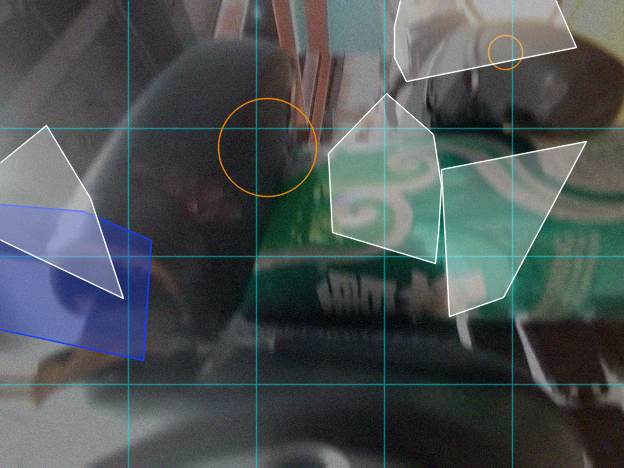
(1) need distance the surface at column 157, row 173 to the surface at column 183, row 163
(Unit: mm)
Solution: 5 millimeters
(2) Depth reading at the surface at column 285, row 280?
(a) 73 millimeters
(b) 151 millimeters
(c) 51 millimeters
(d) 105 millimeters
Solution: (a)
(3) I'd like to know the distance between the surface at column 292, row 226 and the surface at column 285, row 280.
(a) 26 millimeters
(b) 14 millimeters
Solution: (b)
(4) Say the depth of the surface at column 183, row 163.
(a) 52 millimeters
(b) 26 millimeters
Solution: (a)
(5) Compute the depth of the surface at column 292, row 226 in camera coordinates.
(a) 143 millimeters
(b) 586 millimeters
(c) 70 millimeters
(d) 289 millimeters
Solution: (c)
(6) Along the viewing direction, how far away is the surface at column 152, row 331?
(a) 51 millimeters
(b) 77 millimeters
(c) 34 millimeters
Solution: (a)
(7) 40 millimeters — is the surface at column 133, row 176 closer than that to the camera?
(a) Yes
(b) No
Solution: (b)
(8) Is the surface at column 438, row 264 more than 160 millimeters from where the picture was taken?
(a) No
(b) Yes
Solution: (a)
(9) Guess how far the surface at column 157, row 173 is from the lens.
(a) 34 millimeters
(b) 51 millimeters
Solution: (b)
